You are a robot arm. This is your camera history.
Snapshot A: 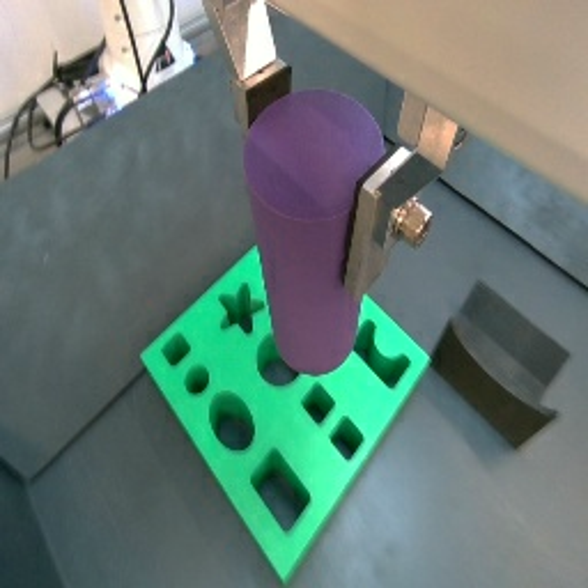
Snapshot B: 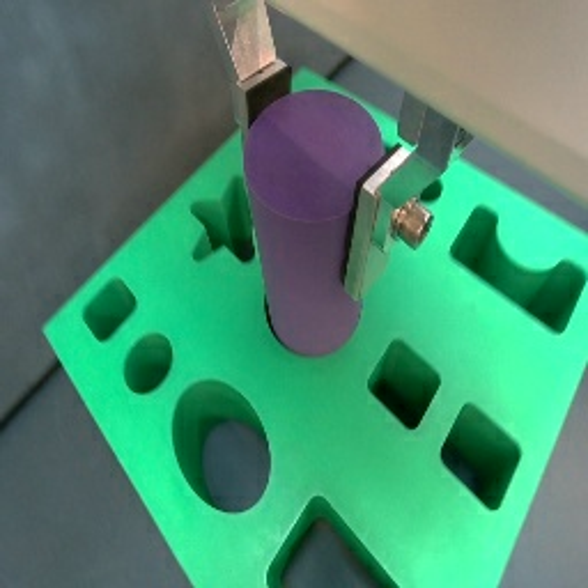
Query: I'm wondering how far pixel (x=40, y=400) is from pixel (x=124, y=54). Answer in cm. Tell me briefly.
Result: The distance of pixel (x=124, y=54) from pixel (x=40, y=400) is about 18.5 centimetres.
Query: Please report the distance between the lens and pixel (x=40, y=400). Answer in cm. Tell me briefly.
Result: Pixel (x=40, y=400) has a depth from the camera of 23.7 centimetres.
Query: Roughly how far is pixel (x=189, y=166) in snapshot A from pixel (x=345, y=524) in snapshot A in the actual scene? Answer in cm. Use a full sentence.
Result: The segment joining pixel (x=189, y=166) in snapshot A and pixel (x=345, y=524) in snapshot A has a length of 35.2 centimetres.
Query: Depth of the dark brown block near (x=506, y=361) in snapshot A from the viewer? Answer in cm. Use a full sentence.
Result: The distance between the lens and the dark brown block near (x=506, y=361) in snapshot A is 44.0 centimetres.
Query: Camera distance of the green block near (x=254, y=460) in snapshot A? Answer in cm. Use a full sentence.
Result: From where the picture was taken, the green block near (x=254, y=460) in snapshot A is about 34.1 centimetres away.
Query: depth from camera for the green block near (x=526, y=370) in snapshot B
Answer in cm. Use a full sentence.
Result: The scene depth at the green block near (x=526, y=370) in snapshot B is 16.5 centimetres.
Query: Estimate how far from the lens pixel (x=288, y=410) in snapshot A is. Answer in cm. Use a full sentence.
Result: In camera coordinates, pixel (x=288, y=410) in snapshot A has a depth of 36.3 centimetres.
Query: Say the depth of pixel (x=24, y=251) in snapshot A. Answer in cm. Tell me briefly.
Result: Pixel (x=24, y=251) in snapshot A sits 34.4 centimetres from the camera.
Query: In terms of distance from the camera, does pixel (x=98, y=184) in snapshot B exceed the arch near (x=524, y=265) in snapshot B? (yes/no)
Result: yes
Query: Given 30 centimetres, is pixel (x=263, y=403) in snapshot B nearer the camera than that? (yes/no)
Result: yes
